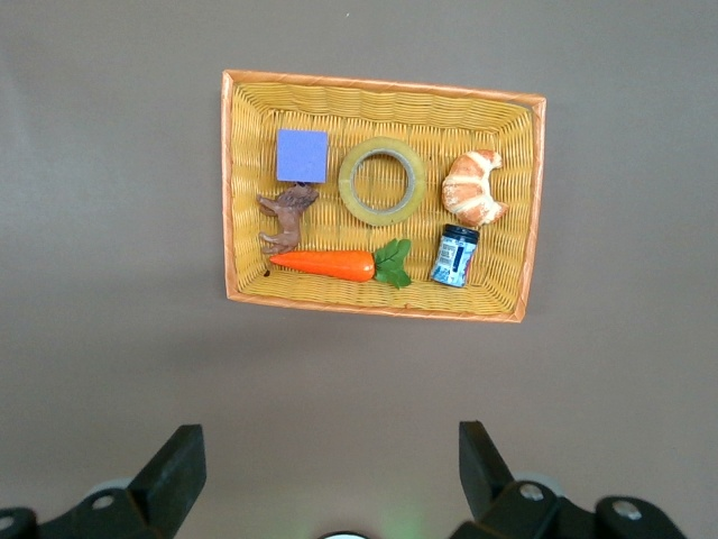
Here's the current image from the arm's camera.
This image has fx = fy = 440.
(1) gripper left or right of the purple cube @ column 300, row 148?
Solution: right
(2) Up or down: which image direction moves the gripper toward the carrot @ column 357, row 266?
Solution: up
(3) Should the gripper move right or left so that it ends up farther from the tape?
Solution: left
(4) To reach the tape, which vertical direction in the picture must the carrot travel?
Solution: up
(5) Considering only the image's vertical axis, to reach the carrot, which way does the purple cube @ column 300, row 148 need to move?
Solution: down
